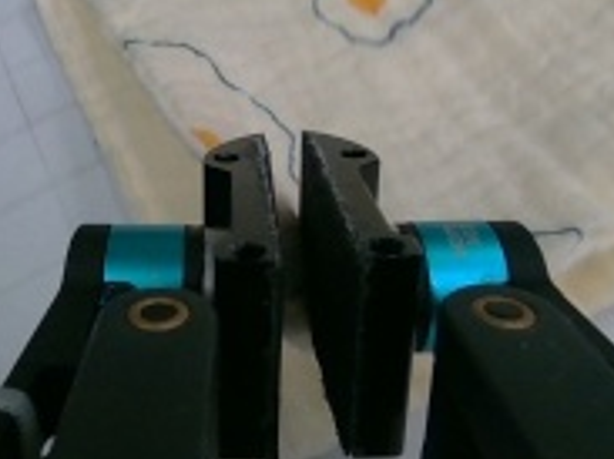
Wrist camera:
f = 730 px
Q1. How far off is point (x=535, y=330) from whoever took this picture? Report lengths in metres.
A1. 0.070 m

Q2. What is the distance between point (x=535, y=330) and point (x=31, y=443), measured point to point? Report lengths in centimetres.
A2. 4.7 cm

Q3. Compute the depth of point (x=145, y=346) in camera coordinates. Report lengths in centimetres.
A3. 6.4 cm

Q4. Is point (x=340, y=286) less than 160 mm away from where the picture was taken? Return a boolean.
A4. true

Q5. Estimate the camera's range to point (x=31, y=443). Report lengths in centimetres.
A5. 6.5 cm

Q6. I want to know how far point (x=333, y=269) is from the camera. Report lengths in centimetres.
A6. 8.6 cm

